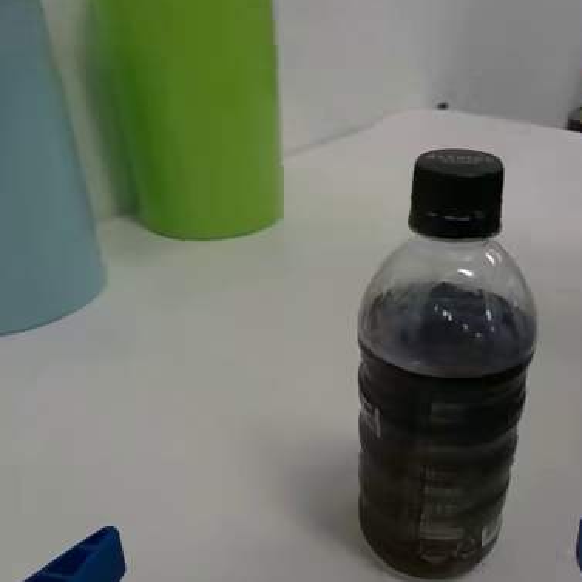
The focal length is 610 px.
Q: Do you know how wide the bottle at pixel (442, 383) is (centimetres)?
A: It measures about 6.4cm.
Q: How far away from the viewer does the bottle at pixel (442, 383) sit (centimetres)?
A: It's about 21.3cm away.
